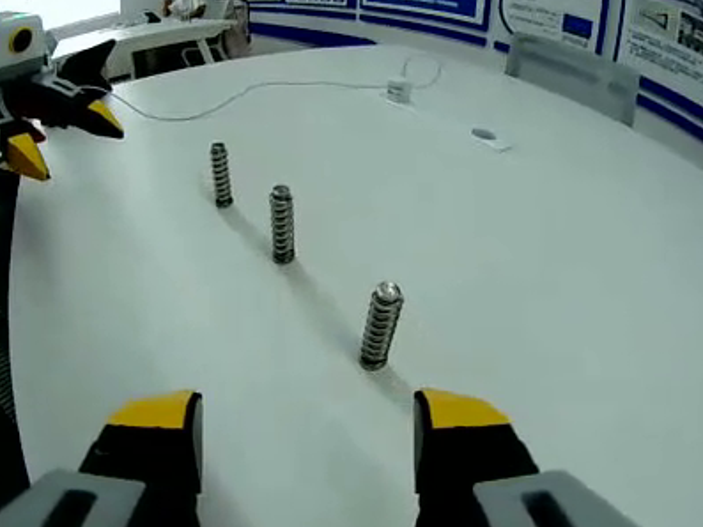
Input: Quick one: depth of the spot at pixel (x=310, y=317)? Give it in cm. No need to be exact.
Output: about 23 centimetres
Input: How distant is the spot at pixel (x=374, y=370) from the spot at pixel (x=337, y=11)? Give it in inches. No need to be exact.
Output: about 131 inches
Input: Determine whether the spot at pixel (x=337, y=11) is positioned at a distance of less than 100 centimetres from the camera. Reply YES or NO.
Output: NO
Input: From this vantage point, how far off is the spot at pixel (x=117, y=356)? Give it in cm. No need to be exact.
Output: about 19 centimetres
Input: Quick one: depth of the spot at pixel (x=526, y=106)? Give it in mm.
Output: about 676 millimetres
